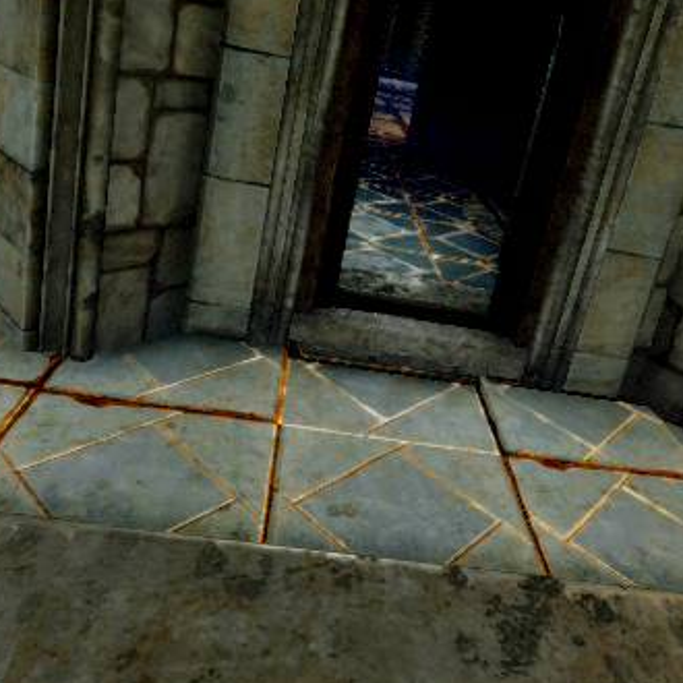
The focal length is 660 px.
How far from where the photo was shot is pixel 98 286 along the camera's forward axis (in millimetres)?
3255

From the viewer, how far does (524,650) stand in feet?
7.36

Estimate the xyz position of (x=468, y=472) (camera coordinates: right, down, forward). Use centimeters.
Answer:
(59, 57, 317)

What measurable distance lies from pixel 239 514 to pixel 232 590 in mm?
492

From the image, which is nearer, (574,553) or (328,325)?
(574,553)

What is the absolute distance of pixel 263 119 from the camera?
3.23 metres

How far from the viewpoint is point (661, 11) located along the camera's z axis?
9.82 feet

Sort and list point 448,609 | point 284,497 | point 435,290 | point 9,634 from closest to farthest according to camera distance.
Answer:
point 9,634
point 448,609
point 284,497
point 435,290

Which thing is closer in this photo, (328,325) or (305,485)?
(305,485)

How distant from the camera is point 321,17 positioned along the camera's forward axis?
300 cm

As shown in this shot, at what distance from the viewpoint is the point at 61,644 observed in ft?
6.57

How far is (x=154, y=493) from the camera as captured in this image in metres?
2.74

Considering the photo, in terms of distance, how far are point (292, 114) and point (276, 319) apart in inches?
46.7

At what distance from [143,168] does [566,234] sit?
2.26 metres

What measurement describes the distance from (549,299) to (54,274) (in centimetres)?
261

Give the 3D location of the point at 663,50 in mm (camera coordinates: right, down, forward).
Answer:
(1611, -1448, 3030)

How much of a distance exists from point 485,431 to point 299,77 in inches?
80.3

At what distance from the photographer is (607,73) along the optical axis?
320cm

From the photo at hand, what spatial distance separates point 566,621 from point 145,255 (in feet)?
7.96

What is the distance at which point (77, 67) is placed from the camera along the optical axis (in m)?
2.76

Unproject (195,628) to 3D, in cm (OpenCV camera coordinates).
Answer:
(-41, 79, 211)

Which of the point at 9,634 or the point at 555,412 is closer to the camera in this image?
the point at 9,634

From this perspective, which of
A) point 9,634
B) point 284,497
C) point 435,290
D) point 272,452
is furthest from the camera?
point 435,290
